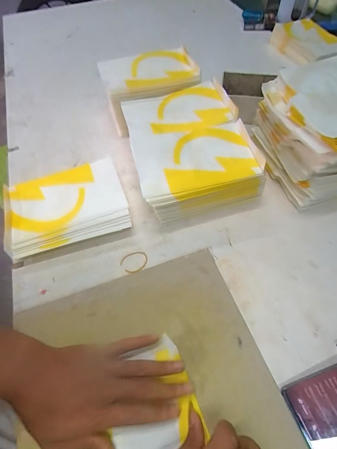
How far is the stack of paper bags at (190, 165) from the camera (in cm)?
42.7
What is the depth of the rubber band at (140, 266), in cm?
38.7
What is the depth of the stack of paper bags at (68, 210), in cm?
42.7
